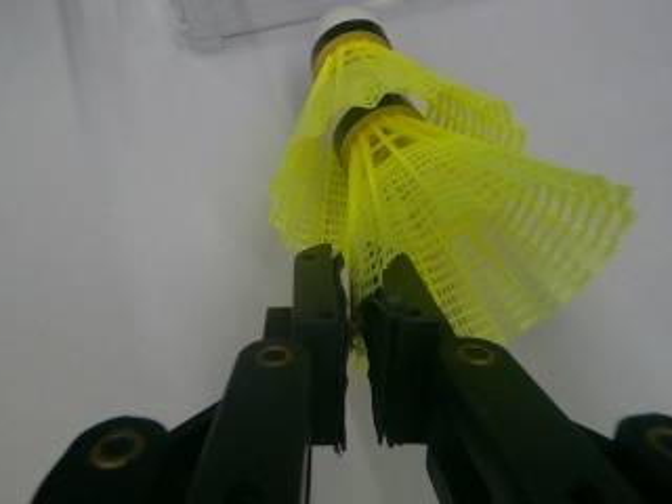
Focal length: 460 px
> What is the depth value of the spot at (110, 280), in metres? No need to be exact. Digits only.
0.13
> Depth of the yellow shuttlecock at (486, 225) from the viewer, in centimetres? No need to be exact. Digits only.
13
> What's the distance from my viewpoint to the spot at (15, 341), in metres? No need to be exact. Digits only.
0.13
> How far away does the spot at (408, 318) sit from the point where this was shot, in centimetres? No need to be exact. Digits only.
8
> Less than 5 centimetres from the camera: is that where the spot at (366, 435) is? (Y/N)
N
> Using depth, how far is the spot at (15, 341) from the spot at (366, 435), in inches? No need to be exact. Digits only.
4
